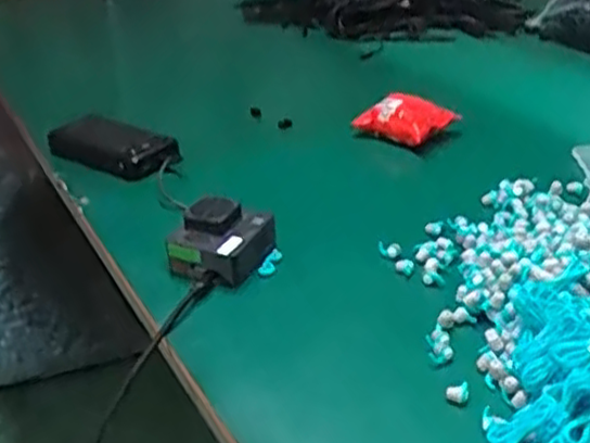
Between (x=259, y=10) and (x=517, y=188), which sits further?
(x=259, y=10)

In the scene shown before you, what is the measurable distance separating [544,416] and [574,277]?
4.86 inches

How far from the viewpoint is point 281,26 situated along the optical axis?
1371mm

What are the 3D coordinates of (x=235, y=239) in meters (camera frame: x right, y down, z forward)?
(-0.051, 0.015, 0.647)

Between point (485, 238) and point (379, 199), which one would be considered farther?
point (379, 199)

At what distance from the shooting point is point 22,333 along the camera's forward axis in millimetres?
1532

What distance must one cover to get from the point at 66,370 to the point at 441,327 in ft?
3.991

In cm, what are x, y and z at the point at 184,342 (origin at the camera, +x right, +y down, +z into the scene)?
(-8.8, 9.6, 59.6)

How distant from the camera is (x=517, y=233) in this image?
63.8 centimetres

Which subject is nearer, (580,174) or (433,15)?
(580,174)

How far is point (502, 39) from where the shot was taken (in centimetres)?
121.1

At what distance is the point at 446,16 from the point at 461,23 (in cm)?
2.8

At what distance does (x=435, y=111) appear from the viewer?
0.859 meters

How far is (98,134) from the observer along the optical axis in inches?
35.15

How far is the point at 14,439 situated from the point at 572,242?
120.1 centimetres

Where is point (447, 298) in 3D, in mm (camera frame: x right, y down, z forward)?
(123, 62, 604)

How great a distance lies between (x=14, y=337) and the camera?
1.527 metres

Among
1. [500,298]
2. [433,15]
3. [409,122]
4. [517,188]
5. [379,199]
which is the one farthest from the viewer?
[433,15]

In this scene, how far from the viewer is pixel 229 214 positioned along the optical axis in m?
0.668

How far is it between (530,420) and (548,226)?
0.233 metres

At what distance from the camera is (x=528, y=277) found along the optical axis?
0.554 meters

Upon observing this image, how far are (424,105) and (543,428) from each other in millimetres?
481

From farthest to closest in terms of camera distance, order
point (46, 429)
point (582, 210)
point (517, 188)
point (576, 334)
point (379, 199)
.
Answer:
point (46, 429) > point (379, 199) > point (517, 188) > point (582, 210) > point (576, 334)
